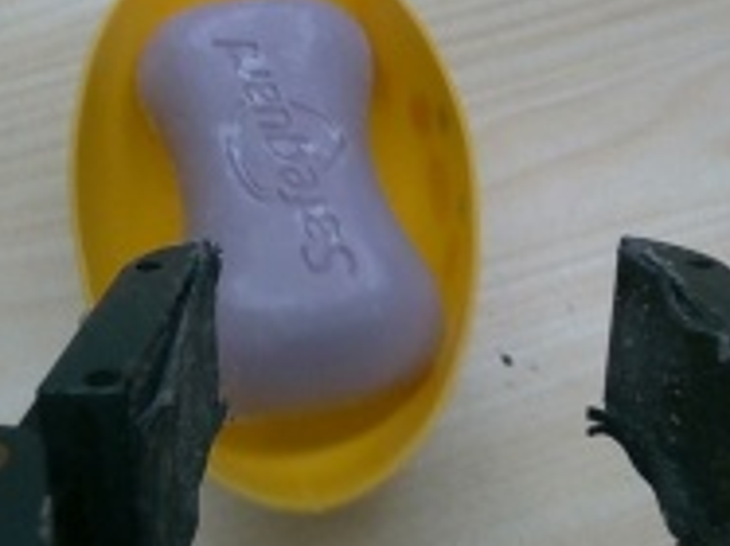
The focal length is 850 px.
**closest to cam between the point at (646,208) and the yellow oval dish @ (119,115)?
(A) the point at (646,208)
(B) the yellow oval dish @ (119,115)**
(B) the yellow oval dish @ (119,115)

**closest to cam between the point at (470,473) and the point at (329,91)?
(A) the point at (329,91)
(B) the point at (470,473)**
(A) the point at (329,91)

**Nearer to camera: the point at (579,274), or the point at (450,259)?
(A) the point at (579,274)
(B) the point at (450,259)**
(B) the point at (450,259)

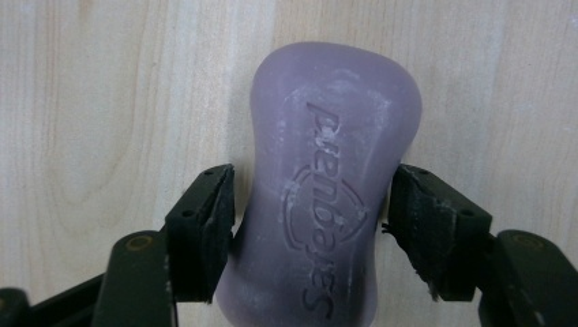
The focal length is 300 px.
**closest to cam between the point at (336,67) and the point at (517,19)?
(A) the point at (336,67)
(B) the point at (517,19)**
(A) the point at (336,67)

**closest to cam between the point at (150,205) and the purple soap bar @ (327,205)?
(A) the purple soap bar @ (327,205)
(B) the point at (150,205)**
(A) the purple soap bar @ (327,205)

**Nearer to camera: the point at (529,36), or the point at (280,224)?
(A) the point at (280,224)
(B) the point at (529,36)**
(A) the point at (280,224)

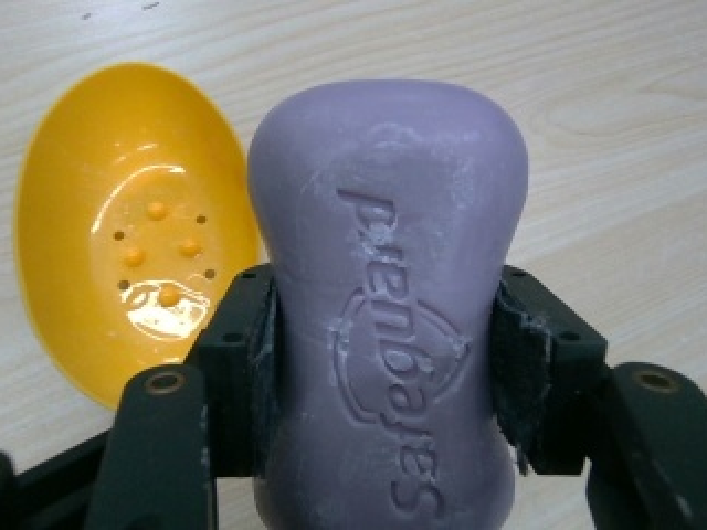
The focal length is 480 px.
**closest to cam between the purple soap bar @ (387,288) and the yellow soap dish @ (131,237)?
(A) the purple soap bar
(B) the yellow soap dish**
(A) the purple soap bar

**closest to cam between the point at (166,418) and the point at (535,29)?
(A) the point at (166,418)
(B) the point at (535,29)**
(A) the point at (166,418)

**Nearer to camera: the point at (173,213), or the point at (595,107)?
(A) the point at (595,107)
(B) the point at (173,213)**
(B) the point at (173,213)

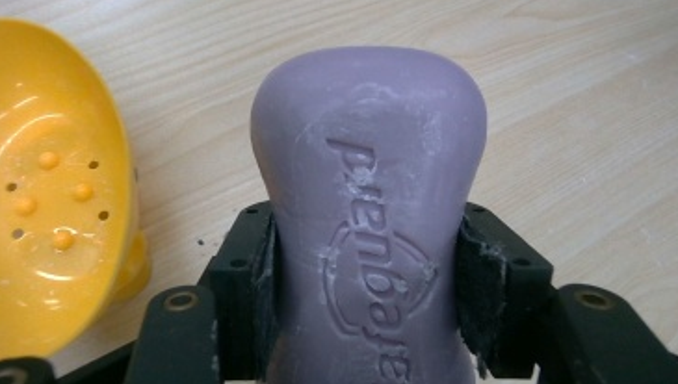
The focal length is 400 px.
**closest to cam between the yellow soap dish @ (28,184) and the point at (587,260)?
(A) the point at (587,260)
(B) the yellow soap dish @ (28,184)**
(B) the yellow soap dish @ (28,184)

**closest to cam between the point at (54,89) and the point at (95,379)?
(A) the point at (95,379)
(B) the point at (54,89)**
(A) the point at (95,379)

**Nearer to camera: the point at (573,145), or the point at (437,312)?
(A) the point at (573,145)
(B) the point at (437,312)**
(B) the point at (437,312)

